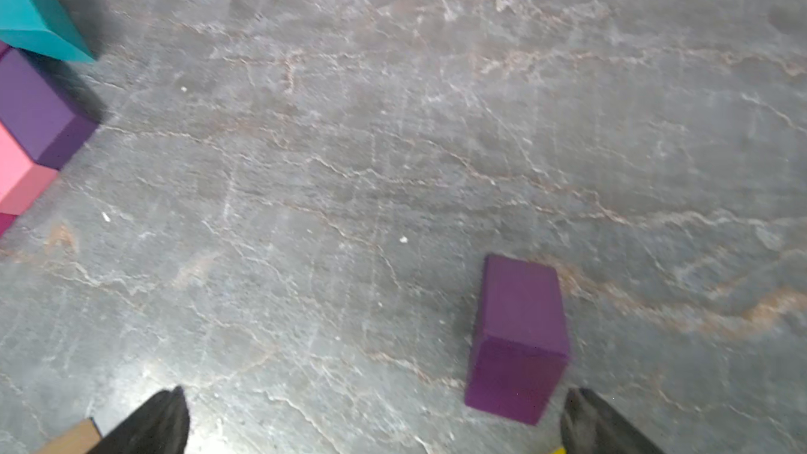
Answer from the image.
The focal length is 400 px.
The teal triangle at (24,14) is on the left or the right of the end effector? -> left
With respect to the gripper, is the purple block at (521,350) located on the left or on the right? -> right
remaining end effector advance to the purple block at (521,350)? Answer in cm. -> 3.8 cm
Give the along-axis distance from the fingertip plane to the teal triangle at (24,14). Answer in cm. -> 15.0 cm
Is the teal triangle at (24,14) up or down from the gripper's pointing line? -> up
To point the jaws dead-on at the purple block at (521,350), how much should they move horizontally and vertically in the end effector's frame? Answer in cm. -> right by 5.0 cm, down by 2.3 cm
